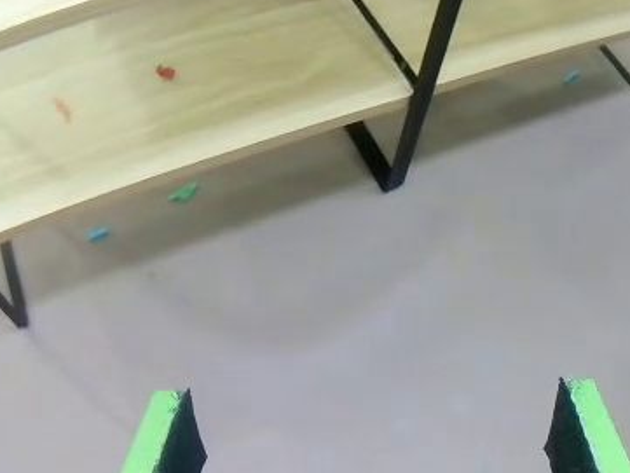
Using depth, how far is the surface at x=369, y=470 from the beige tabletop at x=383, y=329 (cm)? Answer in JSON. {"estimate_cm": 13.7}
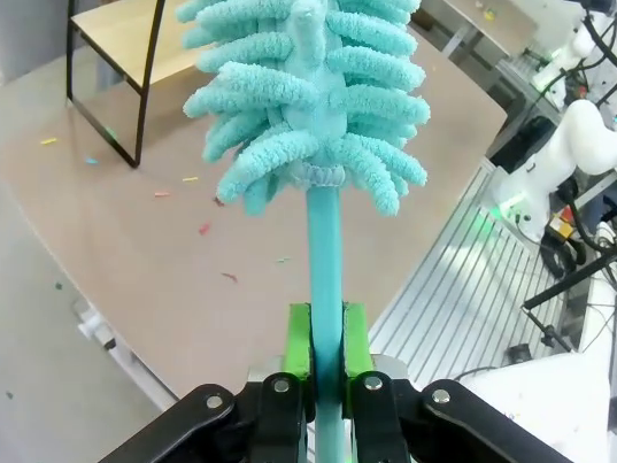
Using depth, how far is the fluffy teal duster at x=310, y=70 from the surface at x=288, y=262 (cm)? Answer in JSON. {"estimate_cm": 53.2}
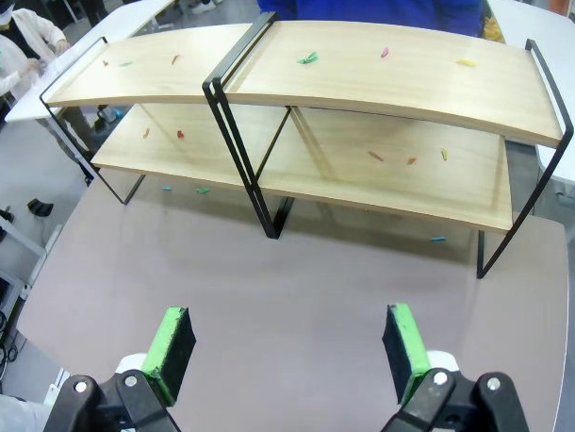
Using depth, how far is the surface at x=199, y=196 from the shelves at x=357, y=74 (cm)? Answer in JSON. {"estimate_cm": 50.2}
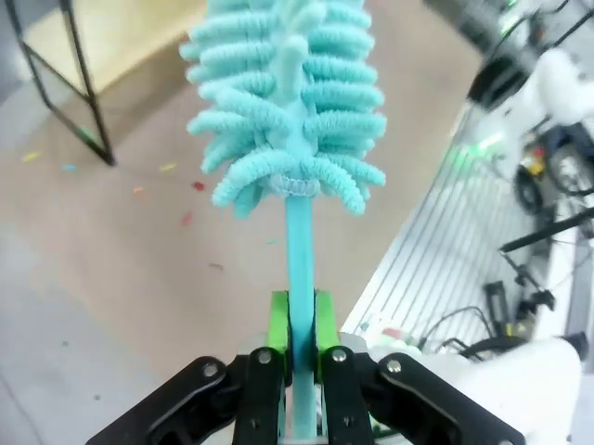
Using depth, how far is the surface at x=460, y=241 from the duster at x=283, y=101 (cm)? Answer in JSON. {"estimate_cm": 83.5}
